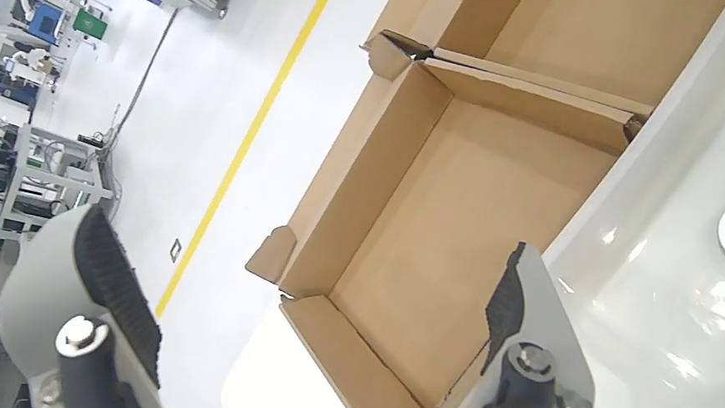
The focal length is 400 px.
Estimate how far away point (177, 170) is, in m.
2.765
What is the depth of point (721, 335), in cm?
24.3
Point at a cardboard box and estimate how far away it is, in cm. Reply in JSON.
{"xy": [451, 163], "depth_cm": 42.6}
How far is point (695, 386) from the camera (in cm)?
24.7
